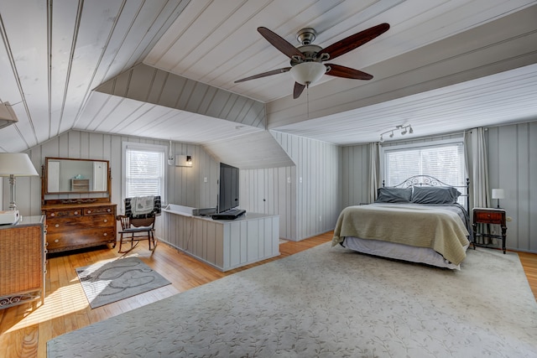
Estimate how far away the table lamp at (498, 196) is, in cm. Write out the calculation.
Edges: (497, 188), (497, 208)
Physical size ≈ 34.2 cm
Size in the image = 208 - 188 = 20 px
Focal length ≈ 240 px
Depth = focal length × physical size / size in the image = 240 × 34.2 / 20 = 410.4 cm
